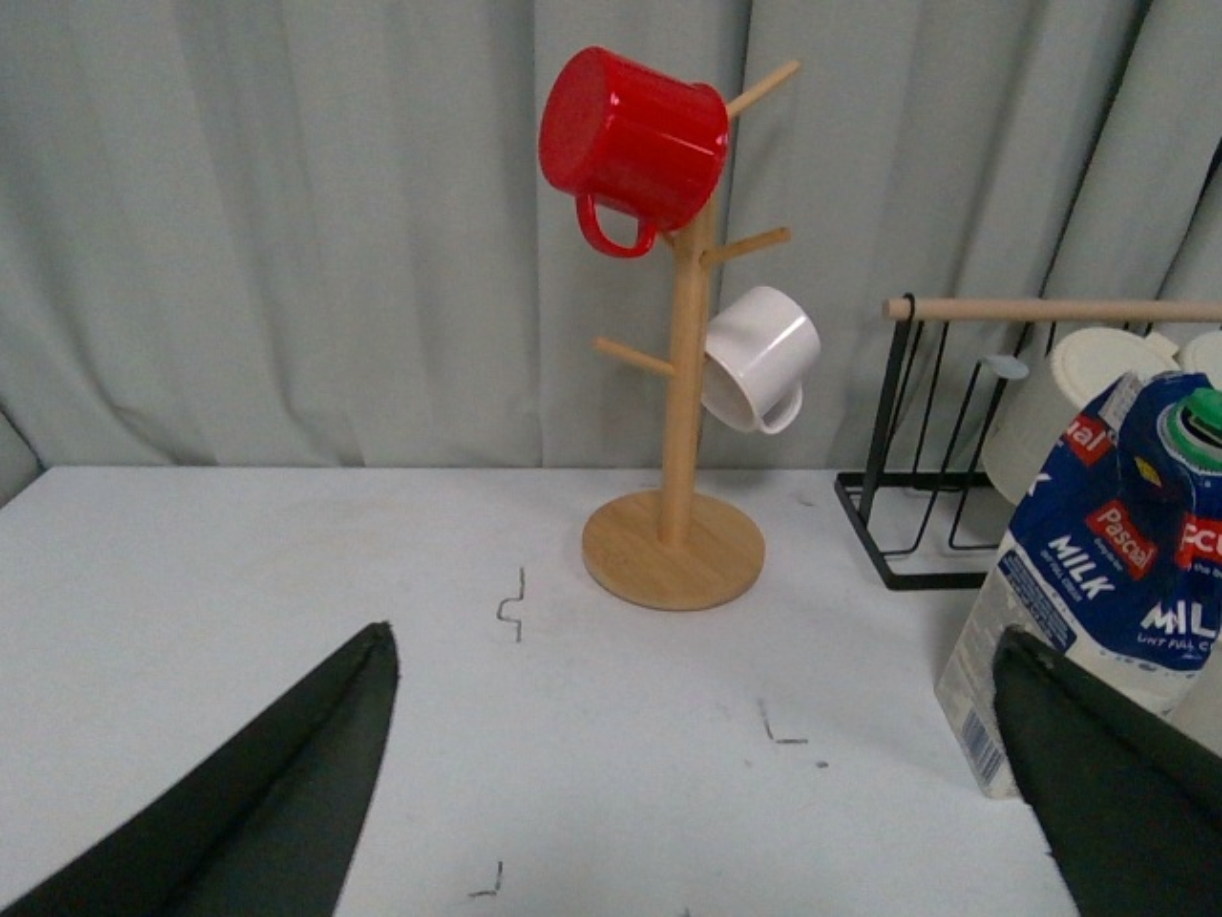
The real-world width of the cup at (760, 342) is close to 6.6 centimeters.
